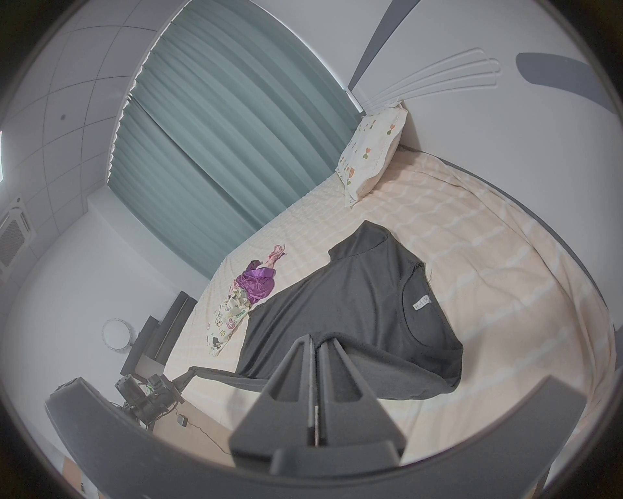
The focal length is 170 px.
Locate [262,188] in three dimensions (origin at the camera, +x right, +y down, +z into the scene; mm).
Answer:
(-501, -639, 1680)

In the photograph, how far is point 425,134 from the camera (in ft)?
1.388

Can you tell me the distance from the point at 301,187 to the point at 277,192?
266mm

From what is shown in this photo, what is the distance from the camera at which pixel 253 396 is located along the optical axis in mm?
329

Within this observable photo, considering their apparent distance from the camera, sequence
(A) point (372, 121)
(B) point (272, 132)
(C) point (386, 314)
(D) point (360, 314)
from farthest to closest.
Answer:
(B) point (272, 132)
(A) point (372, 121)
(D) point (360, 314)
(C) point (386, 314)

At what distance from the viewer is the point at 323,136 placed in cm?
133.1

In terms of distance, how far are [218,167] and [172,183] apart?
28.84 inches

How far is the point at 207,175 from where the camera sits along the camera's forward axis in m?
1.619

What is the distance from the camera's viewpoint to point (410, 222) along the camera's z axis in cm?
38.9

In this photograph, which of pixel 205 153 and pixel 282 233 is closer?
pixel 282 233

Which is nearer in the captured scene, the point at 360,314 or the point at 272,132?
the point at 360,314

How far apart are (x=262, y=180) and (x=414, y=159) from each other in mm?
1449

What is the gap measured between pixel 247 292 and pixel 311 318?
401mm

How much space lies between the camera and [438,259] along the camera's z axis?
0.272 meters

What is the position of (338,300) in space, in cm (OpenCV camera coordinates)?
(6.6, 12.0, 38.7)

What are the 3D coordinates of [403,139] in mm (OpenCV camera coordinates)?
(424, -500, 624)

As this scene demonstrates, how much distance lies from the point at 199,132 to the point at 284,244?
5.202 ft

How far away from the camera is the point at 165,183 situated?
161.5 cm

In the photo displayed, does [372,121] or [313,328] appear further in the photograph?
[372,121]

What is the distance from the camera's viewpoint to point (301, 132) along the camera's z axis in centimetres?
131.3

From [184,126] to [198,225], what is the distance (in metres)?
1.231

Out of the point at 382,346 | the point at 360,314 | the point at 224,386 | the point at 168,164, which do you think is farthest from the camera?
the point at 168,164

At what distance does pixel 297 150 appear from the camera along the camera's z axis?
1.420 metres
